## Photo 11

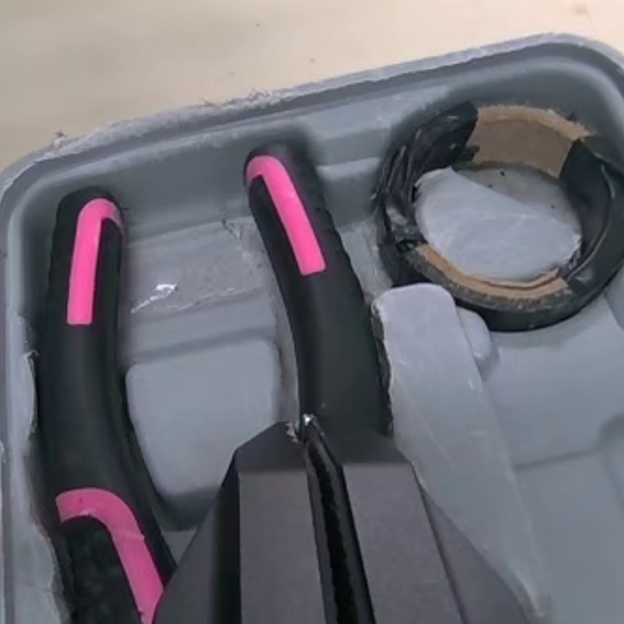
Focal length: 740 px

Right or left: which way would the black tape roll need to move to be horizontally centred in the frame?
left

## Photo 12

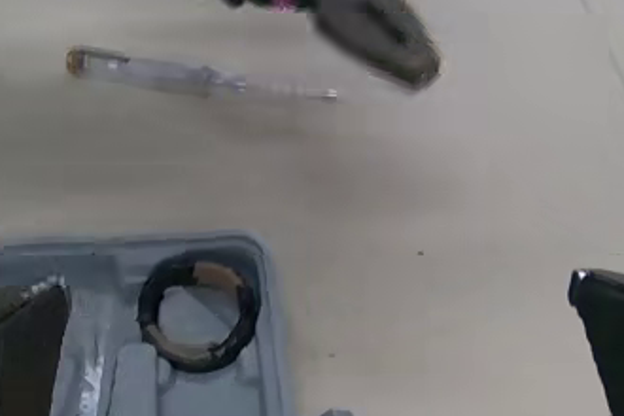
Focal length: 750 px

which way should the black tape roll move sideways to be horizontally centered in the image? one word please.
right

